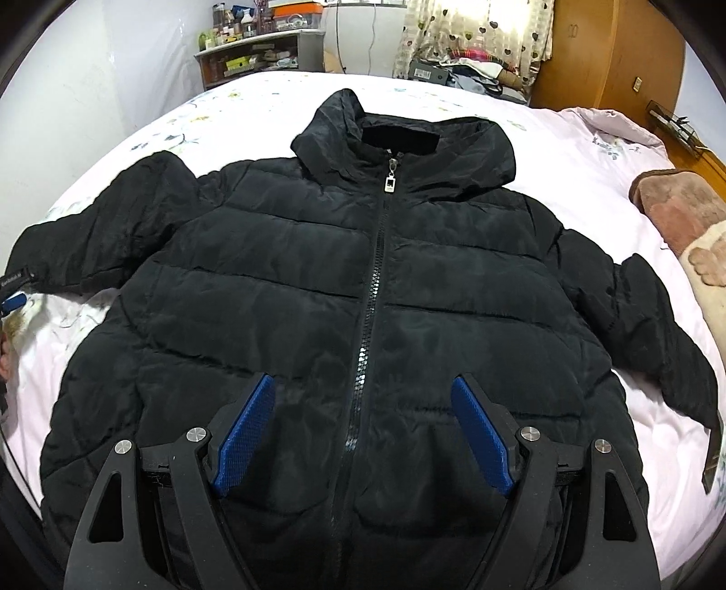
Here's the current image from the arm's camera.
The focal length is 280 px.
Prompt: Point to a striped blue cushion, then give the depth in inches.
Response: No striped blue cushion in view, so I can't say.

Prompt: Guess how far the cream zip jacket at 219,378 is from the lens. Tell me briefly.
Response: I don't see a cream zip jacket.

